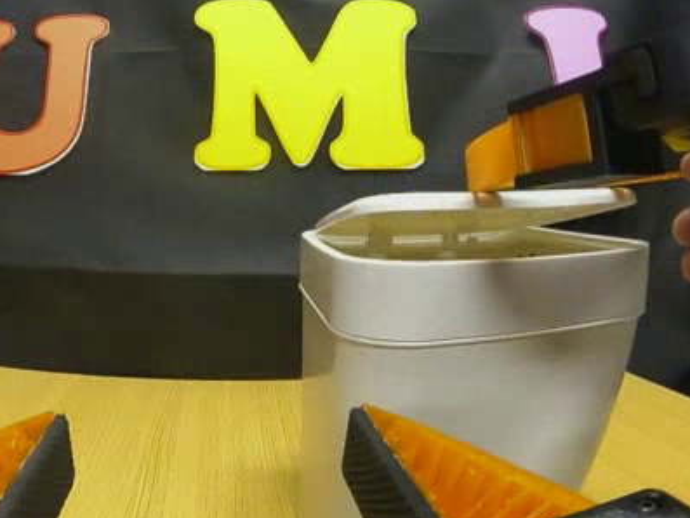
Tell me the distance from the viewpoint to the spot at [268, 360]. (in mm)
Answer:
785 mm.
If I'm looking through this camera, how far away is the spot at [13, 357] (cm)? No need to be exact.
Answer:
72 cm.
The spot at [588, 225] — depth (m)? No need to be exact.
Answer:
0.88 m.
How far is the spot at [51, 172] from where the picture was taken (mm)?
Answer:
716 mm.
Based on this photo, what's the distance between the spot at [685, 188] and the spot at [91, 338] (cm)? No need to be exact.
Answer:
98 cm.
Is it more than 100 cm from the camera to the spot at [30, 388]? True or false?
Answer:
False.
